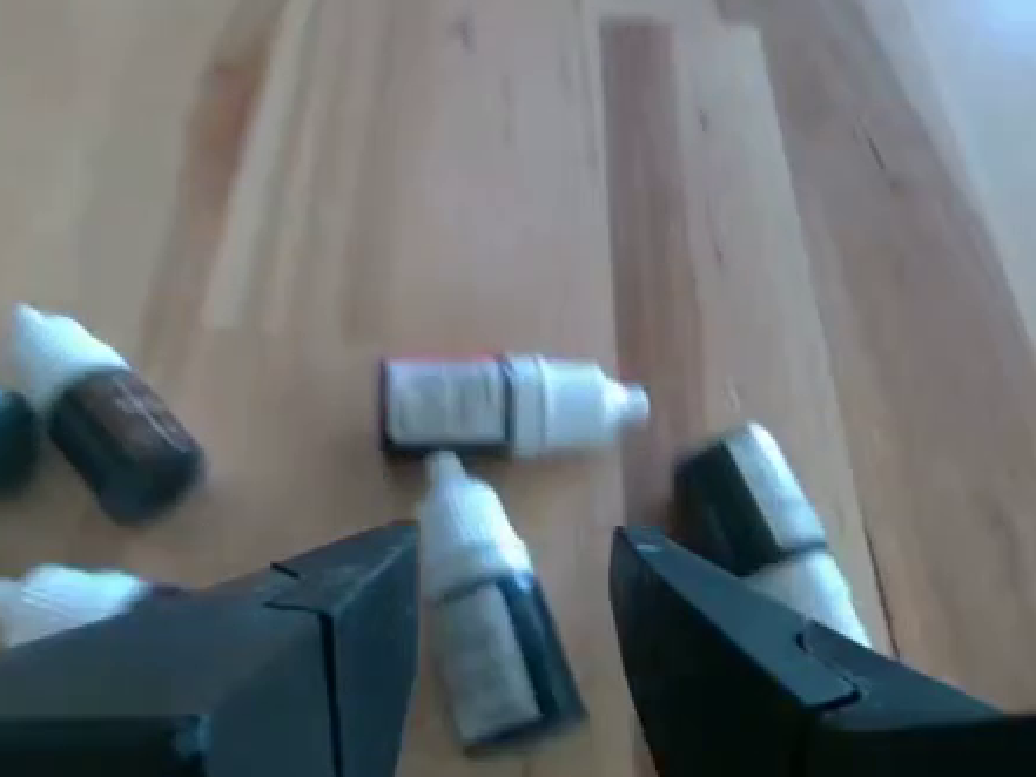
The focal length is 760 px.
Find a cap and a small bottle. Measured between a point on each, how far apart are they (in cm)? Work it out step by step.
Cap: at (473, 550), depth ≈ 12.0 cm
Small bottle: at (128, 447), depth ≈ 12.9 cm
Gap across the image ≈ 6.1 cm
Depth gap = 12.9 - 12.0 = 0.9 cm
Total distance = √(gap across the image² + depth gap²) = √(6.1² + 0.9²) = 6.2 cm
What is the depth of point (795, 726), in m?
0.060
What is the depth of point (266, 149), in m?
0.186
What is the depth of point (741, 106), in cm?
19.6
